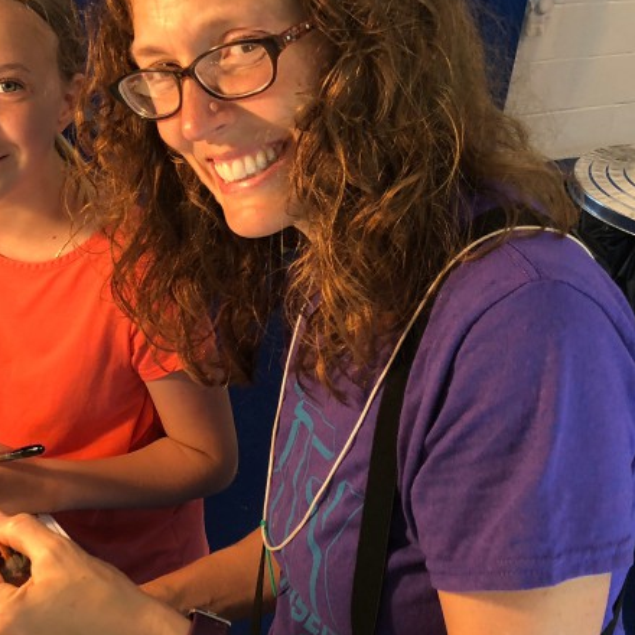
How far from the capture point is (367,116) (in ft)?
2.66

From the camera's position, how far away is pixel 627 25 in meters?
4.47

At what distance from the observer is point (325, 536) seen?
0.90m

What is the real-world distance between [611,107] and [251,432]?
8.15 feet

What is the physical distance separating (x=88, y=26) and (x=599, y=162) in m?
2.04

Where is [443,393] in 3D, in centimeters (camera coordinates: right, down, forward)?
(9, 5, 75)

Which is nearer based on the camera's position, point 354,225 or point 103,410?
point 354,225

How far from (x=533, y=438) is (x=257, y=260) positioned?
0.45 metres

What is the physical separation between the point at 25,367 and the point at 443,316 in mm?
793

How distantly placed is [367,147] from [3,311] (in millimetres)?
750

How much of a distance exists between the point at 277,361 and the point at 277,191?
33 cm

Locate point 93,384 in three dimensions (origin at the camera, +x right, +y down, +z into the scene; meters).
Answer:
(-0.29, 0.09, 1.40)

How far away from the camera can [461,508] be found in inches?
29.0

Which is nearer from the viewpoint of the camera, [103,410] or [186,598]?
[186,598]

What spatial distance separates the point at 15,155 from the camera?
1354mm

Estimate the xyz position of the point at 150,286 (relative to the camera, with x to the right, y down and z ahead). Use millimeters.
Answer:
(-169, -31, 1112)

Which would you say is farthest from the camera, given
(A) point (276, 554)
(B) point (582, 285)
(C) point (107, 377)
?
(C) point (107, 377)

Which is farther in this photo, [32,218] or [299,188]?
[32,218]

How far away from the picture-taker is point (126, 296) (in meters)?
1.17

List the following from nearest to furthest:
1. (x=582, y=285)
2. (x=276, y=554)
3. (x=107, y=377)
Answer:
(x=582, y=285) → (x=276, y=554) → (x=107, y=377)

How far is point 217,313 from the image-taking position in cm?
111

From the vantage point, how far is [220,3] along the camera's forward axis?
797 mm

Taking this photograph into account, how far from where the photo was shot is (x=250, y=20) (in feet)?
2.62
